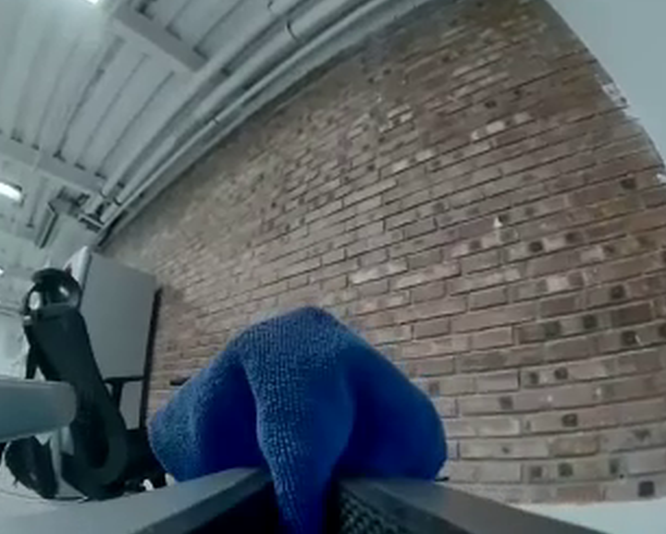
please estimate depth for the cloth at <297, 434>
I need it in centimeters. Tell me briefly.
The cloth at <297, 434> sits 9.2cm from the camera.
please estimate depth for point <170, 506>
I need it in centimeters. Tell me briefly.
Point <170, 506> sits 6.2cm from the camera.
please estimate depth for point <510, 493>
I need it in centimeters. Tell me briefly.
Point <510, 493> sits 66.1cm from the camera.
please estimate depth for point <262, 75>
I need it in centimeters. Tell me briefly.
Point <262, 75> sits 183.2cm from the camera.
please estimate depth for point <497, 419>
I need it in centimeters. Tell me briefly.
Point <497, 419> sits 75.5cm from the camera.
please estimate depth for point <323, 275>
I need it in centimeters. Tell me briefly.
Point <323, 275> sits 126.1cm from the camera.
